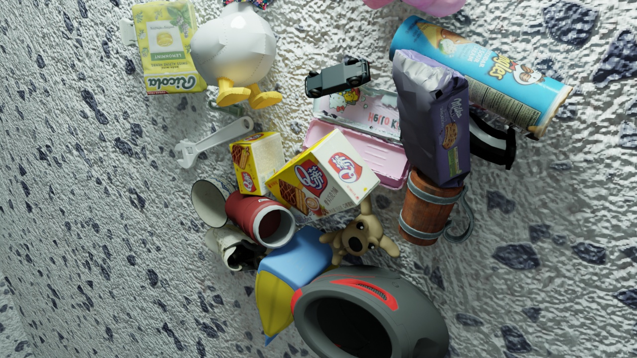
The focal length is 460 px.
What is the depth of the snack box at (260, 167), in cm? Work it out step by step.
Opposite edges: (258, 132), (257, 195)
Real size parallel to the image plane ≈ 12.3 cm
Size in the image = √((258 − 257)² + (195 − 132)²) = 63 px
Distance from the camera = focal length × real size ÷ size in the image = 460 × 12.3 ÷ 63 = 89.8 cm
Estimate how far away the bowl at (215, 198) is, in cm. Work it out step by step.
Opposite edges: (213, 176), (213, 227)
Real size parallel to the image plane ≈ 11.4 cm
Size in the image = 227 − 176 = 51 px
Distance from the camera = focal length × real size ÷ size in the image = 460 × 11.4 ÷ 51 = 102.8 cm
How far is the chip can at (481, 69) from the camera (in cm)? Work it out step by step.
Opposite edges: (393, 37), (556, 112)
Real size parallel to the image plane ≈ 23.9 cm
Size in the image = √((556 − 393)² + (112 − 37)²) = 179 px
Distance from the camera = focal length × real size ÷ size in the image = 460 × 23.9 ÷ 179 = 61.4 cm
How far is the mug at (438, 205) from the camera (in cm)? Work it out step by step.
Opposite edges: (414, 167), (414, 244)
Real size parallel to the image plane ≈ 12.0 cm
Size in the image = 244 − 167 = 77 px
Distance from the camera = focal length × real size ÷ size in the image = 460 × 12.0 ÷ 77 = 71.7 cm
